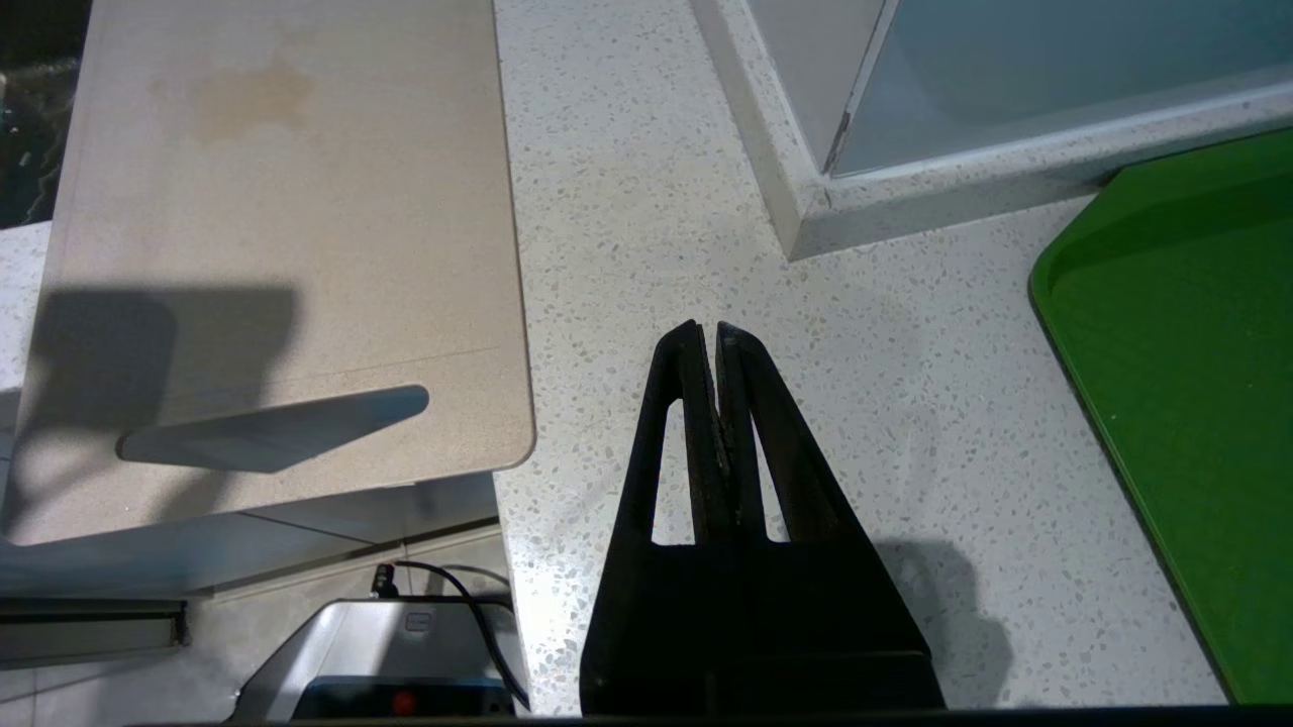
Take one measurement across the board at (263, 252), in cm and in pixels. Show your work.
Physical size ~ 27.0 cm
Endpoints: (43, 274), (514, 228)
Size in the image = sqrt((514 - 43)**2 + (274 - 228)**2) = 473 px
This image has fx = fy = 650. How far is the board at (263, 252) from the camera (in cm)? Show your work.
Depth = focal length * physical size / size in the image = 650 * 27.0 / 473 = 37.1 cm
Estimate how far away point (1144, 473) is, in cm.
33.2
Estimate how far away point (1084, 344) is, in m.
0.358
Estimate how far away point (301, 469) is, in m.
0.341
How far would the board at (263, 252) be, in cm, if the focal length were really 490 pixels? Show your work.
Depth = focal length * physical size / size in the image = 490 * 27.0 / 473 = 28.0 cm
